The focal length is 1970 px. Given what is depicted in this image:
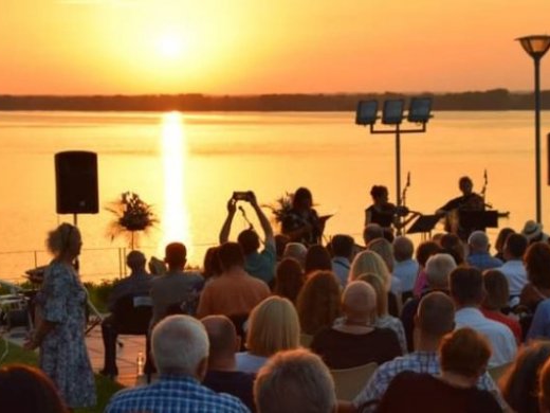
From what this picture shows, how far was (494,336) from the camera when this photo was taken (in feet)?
29.8

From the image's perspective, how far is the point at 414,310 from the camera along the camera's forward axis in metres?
10.8

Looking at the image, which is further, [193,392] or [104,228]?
[104,228]

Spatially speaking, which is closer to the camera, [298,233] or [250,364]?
[250,364]

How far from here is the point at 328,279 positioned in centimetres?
991

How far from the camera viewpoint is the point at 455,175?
73.6 meters

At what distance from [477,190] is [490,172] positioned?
16905 mm

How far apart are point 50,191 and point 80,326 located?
60.3m

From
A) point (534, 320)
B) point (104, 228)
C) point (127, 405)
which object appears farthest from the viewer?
point (104, 228)

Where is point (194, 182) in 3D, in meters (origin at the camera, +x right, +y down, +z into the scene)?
(-3.14, -0.92, 76.70)

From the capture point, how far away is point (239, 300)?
37.6 ft

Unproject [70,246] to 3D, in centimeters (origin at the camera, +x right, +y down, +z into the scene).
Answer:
(-110, 21, 1059)

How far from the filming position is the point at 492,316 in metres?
9.76

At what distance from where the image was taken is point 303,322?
32.7 feet

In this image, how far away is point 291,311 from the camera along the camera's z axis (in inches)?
327

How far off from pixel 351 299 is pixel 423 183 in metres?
57.9

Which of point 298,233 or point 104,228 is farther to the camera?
point 104,228

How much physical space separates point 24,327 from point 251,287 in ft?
23.7

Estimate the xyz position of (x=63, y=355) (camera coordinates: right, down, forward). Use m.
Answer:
(-1.17, 0.82, 10.92)

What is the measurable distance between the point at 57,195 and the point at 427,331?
14459 millimetres

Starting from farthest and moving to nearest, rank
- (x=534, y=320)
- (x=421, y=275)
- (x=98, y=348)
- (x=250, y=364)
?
(x=98, y=348) > (x=421, y=275) > (x=534, y=320) > (x=250, y=364)

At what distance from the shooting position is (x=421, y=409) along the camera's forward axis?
6821mm

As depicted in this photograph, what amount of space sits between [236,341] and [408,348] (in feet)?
10.4
